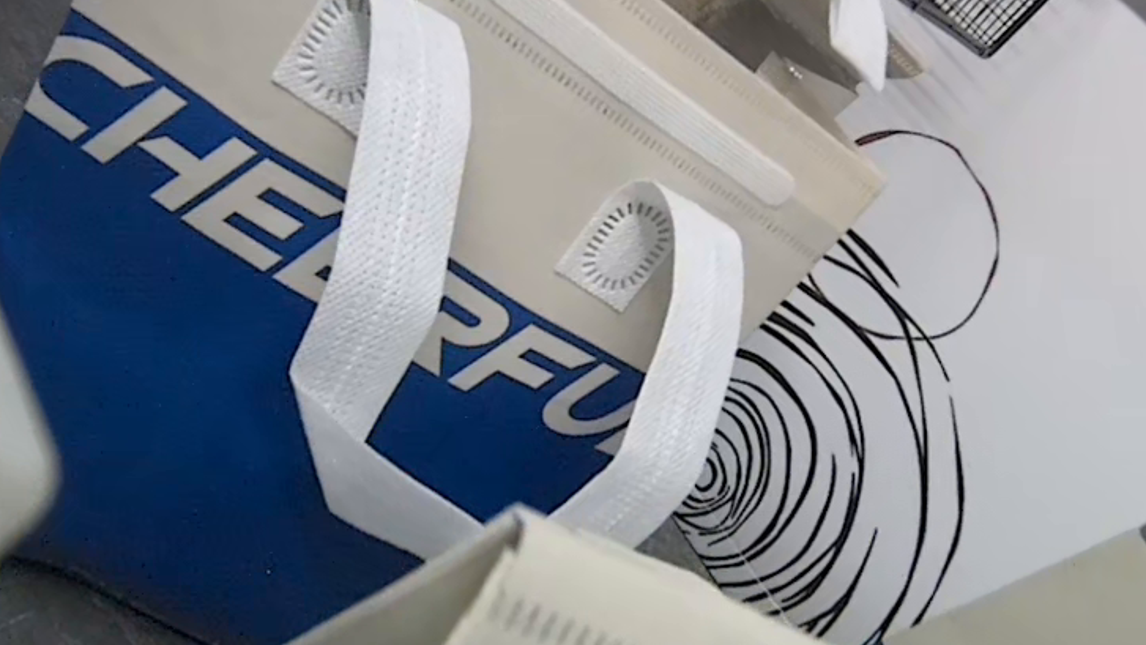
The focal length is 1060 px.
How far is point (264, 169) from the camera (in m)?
0.264
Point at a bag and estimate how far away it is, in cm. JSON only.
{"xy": [402, 219], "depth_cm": 21.9}
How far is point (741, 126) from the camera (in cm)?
27.5
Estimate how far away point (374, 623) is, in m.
0.110
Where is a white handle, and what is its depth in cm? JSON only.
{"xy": [412, 126], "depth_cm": 22.0}
